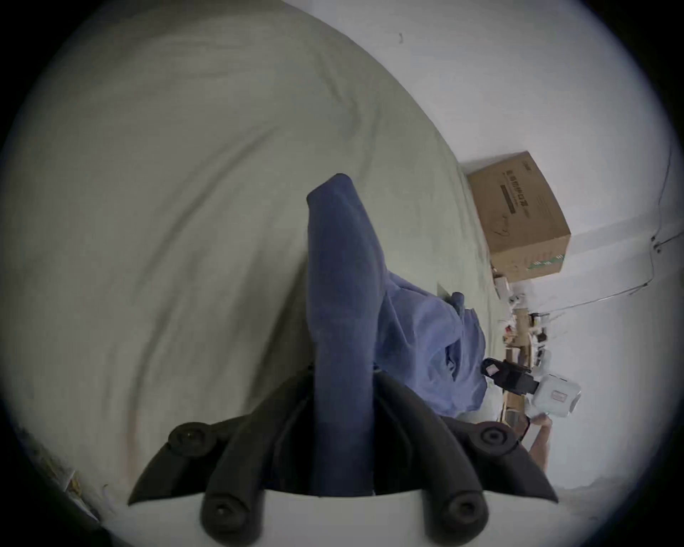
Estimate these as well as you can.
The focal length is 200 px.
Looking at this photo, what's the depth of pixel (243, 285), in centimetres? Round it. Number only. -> 11
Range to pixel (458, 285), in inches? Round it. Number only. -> 14
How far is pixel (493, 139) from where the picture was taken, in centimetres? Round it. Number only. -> 77
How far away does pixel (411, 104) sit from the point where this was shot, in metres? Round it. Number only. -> 0.58
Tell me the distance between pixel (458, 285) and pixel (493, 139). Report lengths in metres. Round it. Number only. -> 1.09
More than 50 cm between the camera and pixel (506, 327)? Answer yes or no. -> Yes
